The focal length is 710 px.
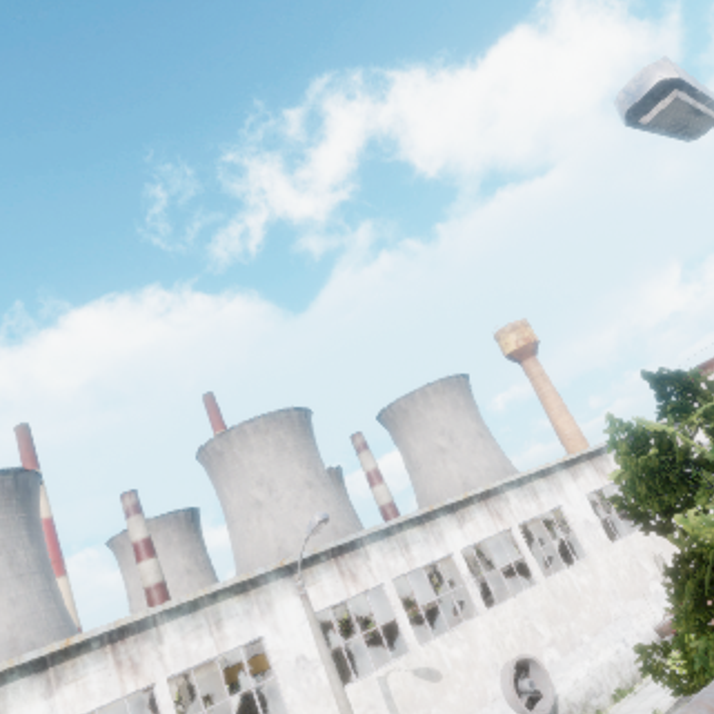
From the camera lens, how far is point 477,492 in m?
33.7

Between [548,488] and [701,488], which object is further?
[548,488]

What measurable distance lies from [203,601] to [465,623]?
1142cm

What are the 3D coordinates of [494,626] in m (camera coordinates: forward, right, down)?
(31.18, 5.55, 11.06)

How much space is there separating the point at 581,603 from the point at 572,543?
100 ft

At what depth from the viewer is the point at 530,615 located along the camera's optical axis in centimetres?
3254

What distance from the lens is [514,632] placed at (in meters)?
31.6

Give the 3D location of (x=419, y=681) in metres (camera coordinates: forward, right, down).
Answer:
(27.95, 2.16, 11.98)

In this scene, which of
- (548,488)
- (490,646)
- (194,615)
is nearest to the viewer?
(194,615)

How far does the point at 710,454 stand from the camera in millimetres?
14156

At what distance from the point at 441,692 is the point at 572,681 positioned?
7087 mm

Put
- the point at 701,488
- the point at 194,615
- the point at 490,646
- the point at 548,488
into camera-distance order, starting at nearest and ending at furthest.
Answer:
the point at 701,488
the point at 194,615
the point at 490,646
the point at 548,488

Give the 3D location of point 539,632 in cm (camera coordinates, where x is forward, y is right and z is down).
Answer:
(3234, 763, 1170)

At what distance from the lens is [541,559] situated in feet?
186

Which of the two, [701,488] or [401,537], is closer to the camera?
[701,488]

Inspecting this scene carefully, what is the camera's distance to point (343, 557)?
28.7 metres

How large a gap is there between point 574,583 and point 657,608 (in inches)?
214

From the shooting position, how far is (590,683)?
32.5m

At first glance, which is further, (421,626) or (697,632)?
(421,626)

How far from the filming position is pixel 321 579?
27.7 m

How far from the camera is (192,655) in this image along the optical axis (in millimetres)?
23746

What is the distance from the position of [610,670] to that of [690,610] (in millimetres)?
23686

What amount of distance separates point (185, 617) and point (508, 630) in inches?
561
